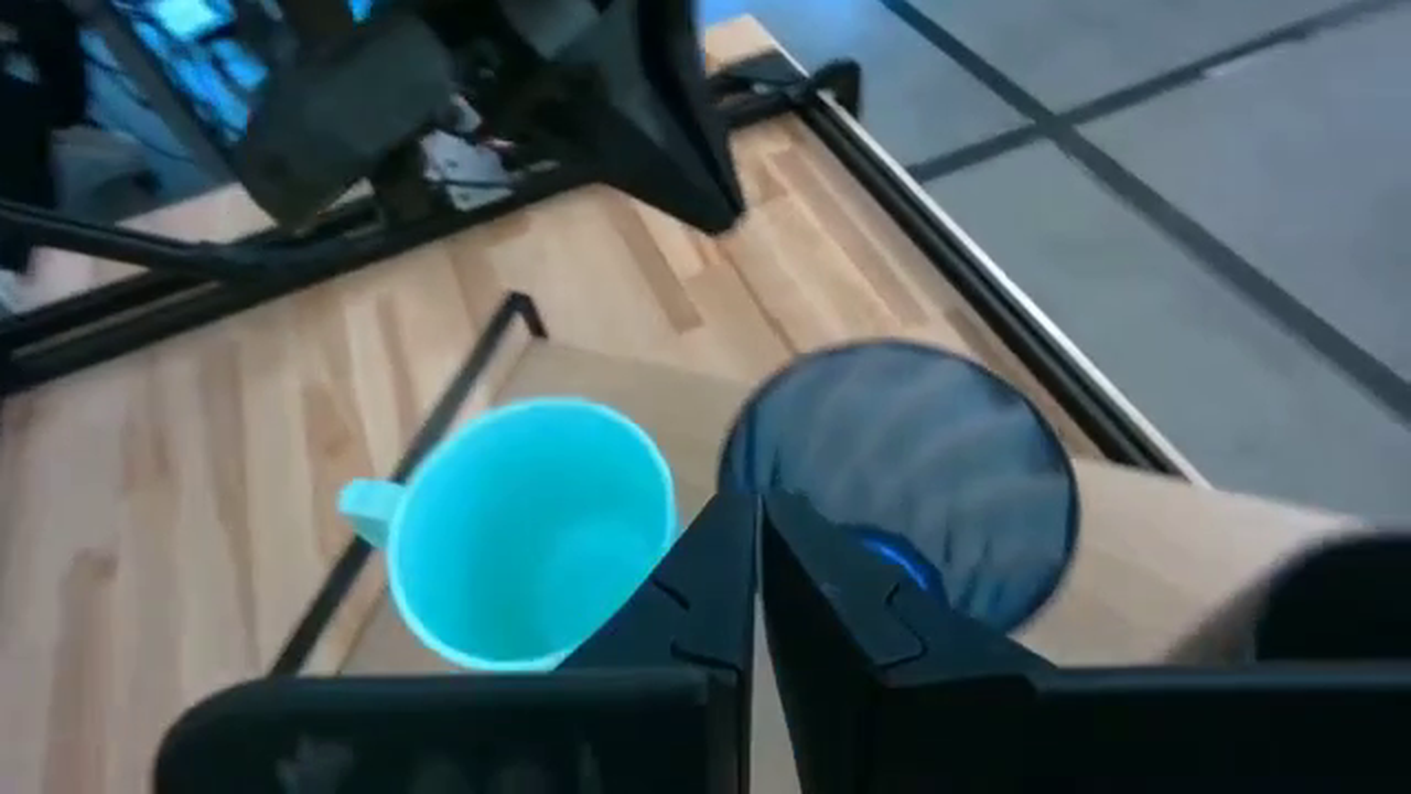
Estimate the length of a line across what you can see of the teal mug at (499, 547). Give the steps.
True span ≈ 8.4 cm
Endpoints: (398, 606), (660, 456)
Span in pixels = √((660 - 398)² + (606 - 456)²) = 302 px
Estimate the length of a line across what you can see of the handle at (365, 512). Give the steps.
True span ≈ 2.0 cm
Endpoints: (357, 533), (377, 481)
Span in pixels = √((377 - 357)² + (533 - 481)²) = 56 px
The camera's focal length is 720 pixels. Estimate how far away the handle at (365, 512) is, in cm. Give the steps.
Depth = focal length × true span / span in pixels = 720 × 2.0 / 56 = 25.7 cm
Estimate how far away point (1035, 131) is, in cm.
198.1
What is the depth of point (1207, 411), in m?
1.444
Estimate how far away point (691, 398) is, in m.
0.340
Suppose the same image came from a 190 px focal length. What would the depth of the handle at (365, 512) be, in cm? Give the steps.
Depth = focal length × true span / span in pixels = 190 × 2.0 / 56 = 6.8 cm
